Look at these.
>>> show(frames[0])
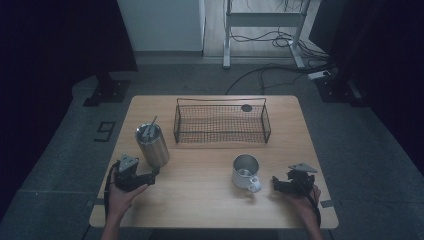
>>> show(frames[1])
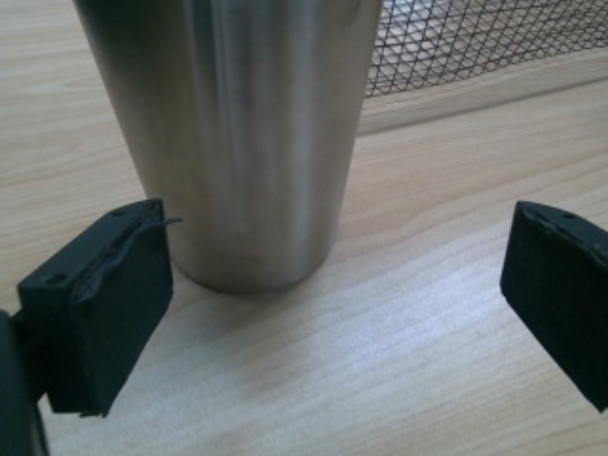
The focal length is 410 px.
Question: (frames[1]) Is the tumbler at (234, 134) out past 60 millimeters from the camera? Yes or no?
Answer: Yes.

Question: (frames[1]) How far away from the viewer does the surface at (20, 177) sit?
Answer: 223 millimeters.

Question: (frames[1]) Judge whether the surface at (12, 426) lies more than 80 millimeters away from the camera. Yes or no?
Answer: No.

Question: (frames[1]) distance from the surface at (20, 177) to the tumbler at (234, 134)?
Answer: 169 millimeters.

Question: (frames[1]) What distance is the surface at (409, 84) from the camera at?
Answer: 292 millimeters.

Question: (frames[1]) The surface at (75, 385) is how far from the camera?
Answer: 67 millimeters.

